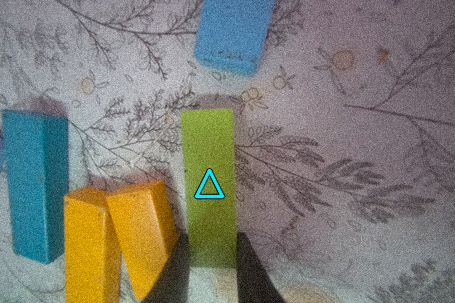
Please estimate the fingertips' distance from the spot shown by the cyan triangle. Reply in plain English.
About 3.8cm.
